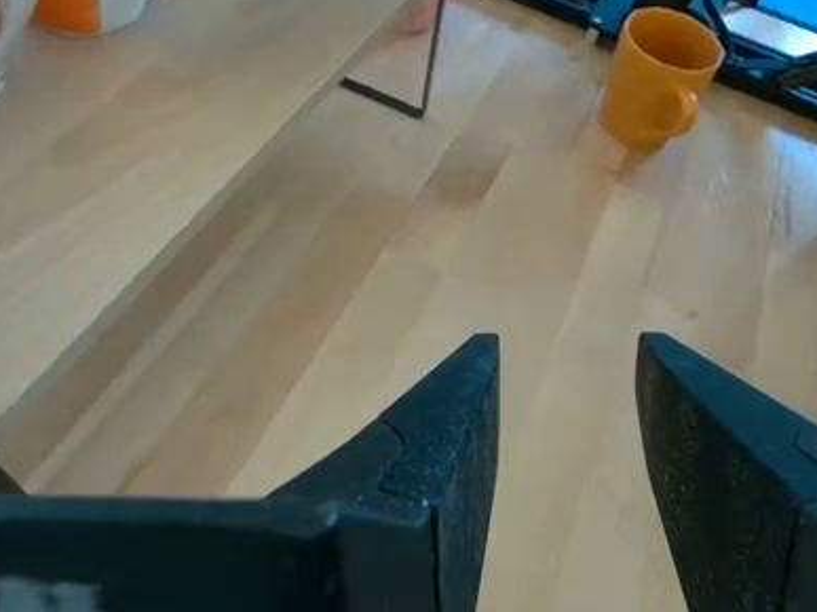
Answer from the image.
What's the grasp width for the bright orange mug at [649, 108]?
about 8.1 centimetres

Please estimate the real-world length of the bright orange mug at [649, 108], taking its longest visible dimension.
about 12.7 centimetres

